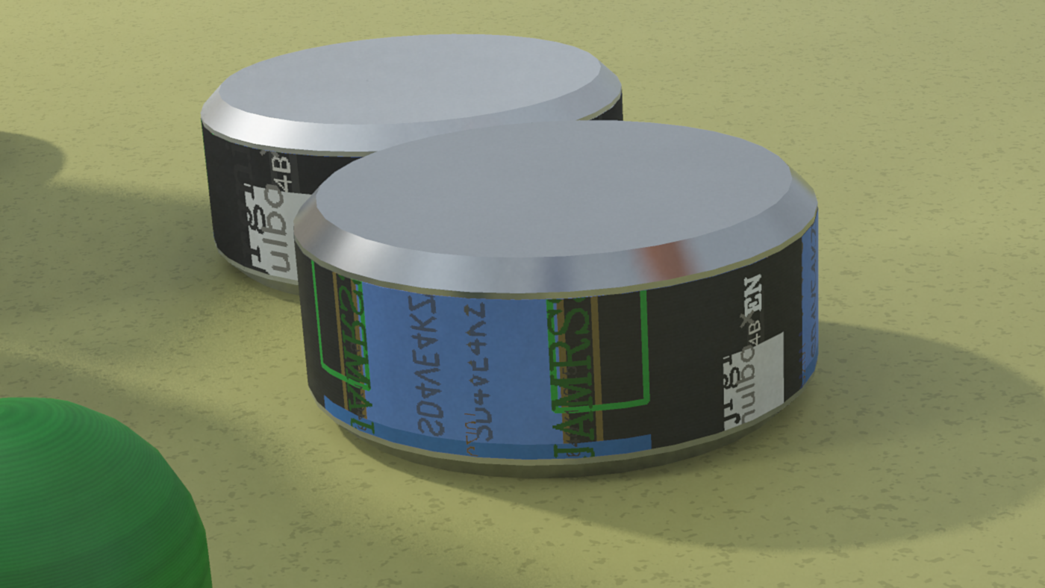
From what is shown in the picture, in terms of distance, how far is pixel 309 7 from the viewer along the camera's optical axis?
2.119ft

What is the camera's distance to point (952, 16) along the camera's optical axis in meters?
0.581

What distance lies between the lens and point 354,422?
298 mm

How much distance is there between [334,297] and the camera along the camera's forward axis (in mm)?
293

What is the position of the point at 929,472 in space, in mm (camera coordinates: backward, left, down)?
(-284, -60, 26)

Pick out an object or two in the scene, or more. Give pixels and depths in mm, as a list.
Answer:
- can (559,296): 275 mm

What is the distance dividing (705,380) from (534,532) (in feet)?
0.115

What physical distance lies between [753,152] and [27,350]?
136mm

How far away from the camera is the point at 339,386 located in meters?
0.299

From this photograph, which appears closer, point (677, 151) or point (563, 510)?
point (563, 510)

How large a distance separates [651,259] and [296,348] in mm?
91

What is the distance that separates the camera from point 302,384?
0.330 m

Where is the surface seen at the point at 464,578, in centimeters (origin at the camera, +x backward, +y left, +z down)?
(-26.1, 0.8, 3.8)

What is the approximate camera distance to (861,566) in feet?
0.848

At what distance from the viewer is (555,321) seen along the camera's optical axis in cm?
27.7

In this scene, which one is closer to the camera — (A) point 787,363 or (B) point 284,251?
(A) point 787,363

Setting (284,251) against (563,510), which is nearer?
(563,510)

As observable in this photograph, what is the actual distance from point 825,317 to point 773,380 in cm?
5.5
